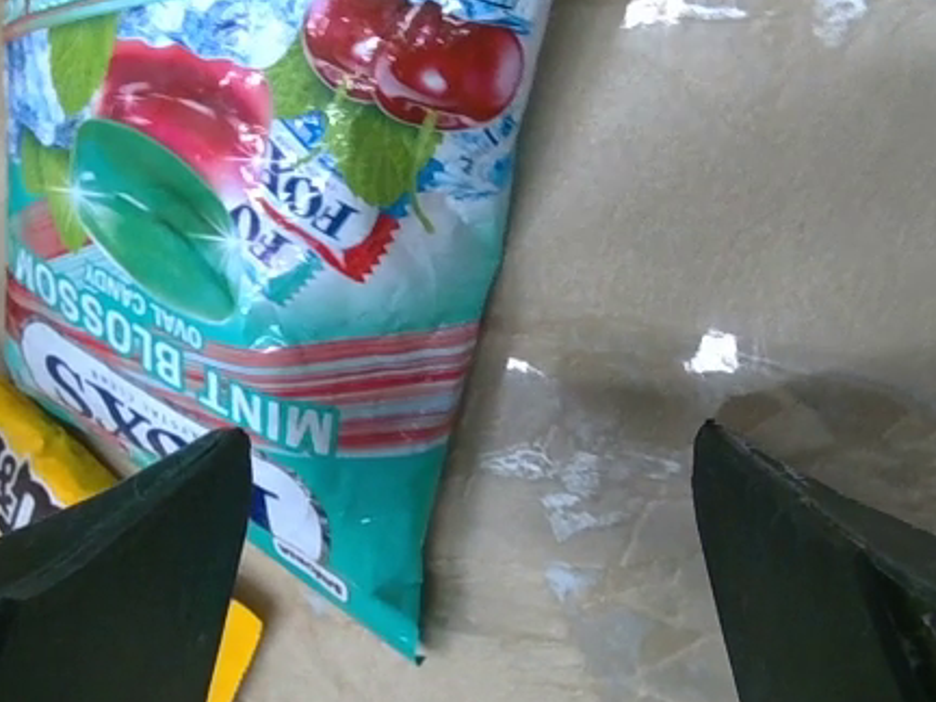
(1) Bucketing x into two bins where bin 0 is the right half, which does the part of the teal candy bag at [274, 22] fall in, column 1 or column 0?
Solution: column 1
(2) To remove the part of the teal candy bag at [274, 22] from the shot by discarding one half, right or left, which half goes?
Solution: left
